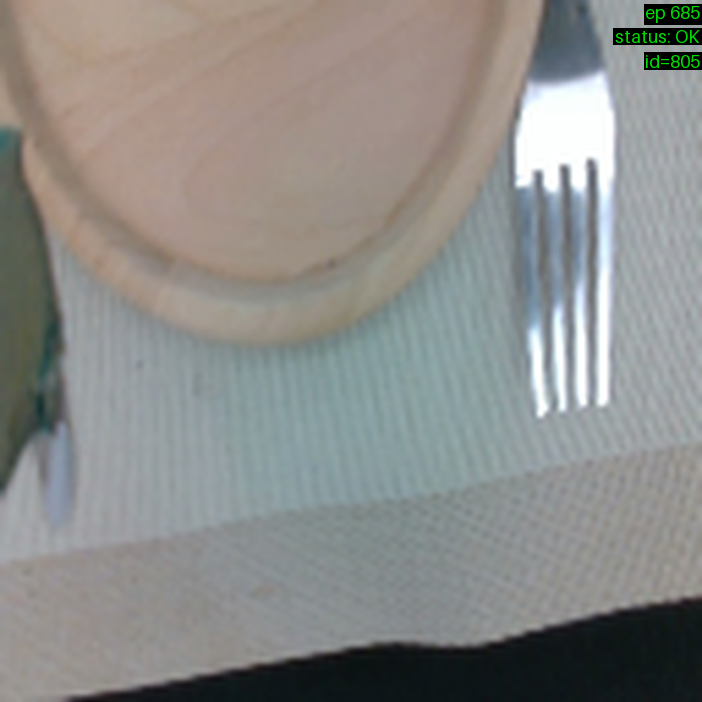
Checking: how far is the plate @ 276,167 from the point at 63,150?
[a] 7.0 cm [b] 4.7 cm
b
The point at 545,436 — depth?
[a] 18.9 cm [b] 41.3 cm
a
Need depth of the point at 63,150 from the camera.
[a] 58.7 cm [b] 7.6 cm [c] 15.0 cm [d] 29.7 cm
c
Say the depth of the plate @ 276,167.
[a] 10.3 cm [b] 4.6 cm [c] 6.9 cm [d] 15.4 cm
d
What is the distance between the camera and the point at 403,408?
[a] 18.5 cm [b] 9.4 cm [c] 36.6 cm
a
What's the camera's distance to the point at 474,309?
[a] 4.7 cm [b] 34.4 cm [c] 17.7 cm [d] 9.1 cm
c
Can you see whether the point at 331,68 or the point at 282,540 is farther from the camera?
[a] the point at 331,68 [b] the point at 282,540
b
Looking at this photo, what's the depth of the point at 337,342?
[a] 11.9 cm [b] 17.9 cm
b
